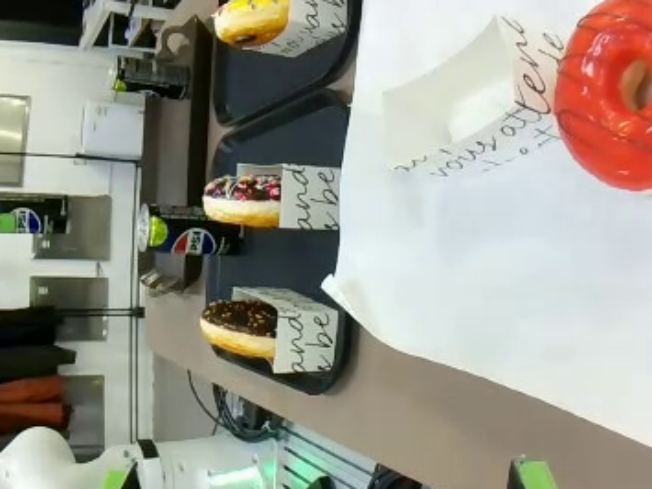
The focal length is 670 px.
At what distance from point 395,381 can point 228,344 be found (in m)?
0.164

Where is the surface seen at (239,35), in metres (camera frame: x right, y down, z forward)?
(-0.075, -0.184, 0.563)

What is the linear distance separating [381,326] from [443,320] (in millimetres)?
48

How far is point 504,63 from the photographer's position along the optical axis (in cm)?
30.7

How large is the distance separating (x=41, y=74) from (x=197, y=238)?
3.222m

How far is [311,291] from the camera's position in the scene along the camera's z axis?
600 millimetres

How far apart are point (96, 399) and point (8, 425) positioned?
557mm

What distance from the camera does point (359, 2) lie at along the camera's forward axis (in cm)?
53.8

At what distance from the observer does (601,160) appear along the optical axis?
0.278 m

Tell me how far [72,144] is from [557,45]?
11.746ft

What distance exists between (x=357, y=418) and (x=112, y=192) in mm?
3373

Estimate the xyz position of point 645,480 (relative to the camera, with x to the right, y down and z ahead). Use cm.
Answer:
(15.8, 11.3, 28.7)

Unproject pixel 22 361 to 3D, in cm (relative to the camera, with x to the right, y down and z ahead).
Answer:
(-163.8, 61.3, 330.1)

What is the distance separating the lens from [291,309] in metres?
0.559

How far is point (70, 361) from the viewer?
3476mm

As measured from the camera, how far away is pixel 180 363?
0.940m

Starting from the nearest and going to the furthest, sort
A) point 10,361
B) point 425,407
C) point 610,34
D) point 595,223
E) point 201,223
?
point 610,34 → point 595,223 → point 425,407 → point 201,223 → point 10,361

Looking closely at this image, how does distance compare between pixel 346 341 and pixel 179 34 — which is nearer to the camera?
pixel 346 341

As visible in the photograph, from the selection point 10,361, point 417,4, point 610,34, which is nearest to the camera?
point 610,34

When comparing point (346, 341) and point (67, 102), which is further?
point (67, 102)

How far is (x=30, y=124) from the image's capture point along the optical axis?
3.404 metres

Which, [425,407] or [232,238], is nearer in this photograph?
[425,407]

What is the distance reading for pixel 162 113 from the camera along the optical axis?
1.093 meters
